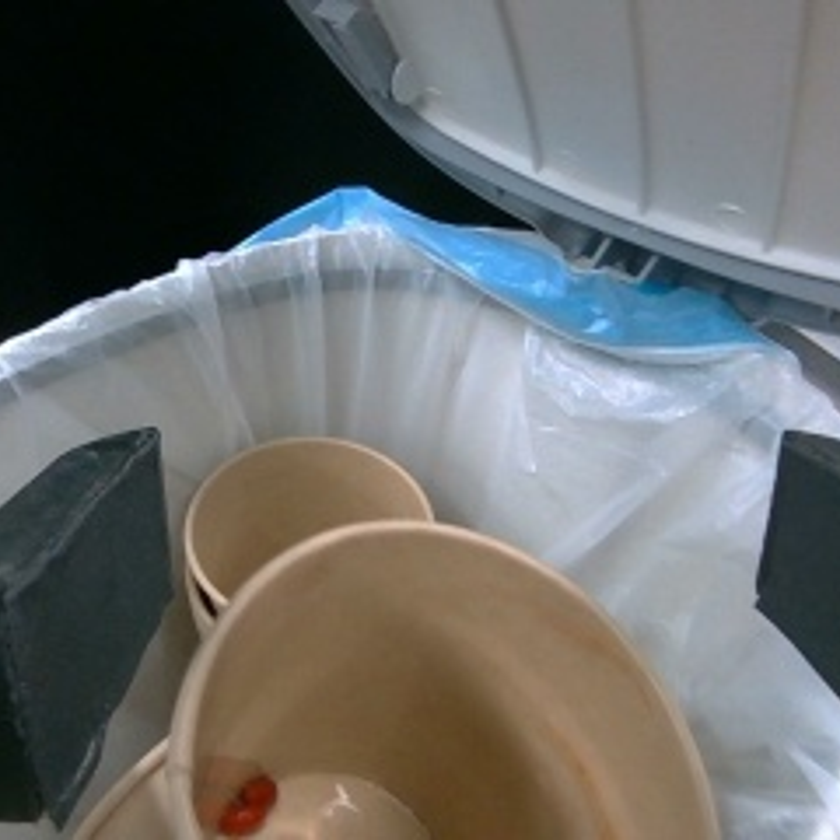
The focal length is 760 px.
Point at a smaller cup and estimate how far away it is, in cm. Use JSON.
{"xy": [302, 484], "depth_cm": 25.6}
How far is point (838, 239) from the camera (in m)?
0.160
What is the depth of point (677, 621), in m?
0.204
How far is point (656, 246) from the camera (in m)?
0.195
